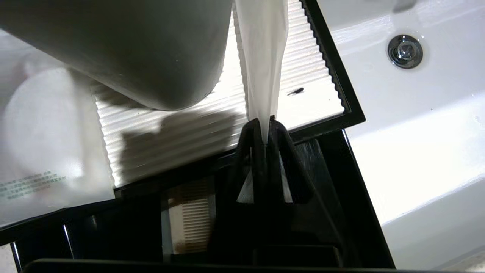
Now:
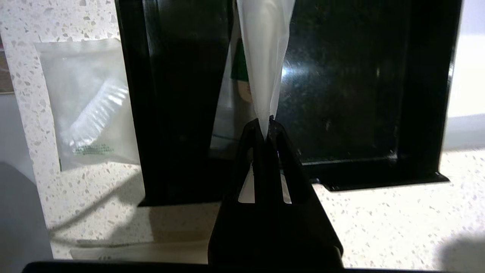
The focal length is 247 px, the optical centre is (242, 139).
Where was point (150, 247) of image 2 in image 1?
out of view
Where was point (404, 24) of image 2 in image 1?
[327, 188]
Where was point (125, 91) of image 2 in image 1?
out of view
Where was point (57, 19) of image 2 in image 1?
out of view
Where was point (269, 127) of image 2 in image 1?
on the gripper
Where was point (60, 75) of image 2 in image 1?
out of view
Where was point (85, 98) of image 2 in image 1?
out of view
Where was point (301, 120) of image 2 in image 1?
out of view
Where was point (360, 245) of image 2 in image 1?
out of view
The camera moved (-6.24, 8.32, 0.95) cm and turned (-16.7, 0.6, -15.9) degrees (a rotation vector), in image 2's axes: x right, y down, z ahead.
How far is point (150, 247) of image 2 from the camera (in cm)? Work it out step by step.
Same point in image 1: out of view, so can't triangulate
Depth by eye ≈ 20.9 cm
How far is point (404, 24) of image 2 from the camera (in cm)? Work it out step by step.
Same point in image 1: (327, 188)
Lens distortion: small
Corrected for the turn = (327, 188) rotated by (16.7, -0.6, 15.9) degrees = (315, 137)
Disparity in y = 137 − 24 = 113 px
Pixels from centre = 137 − 139 = -2 px
Depth = (focal length × move down − pixels from centre × move ahead) / disparity = (247 × 8.32 − (-2) × 0.95) / 113 = (2055.04 − (-1.9)) / 113 = 2056.94 / 113 = 18.2 cm
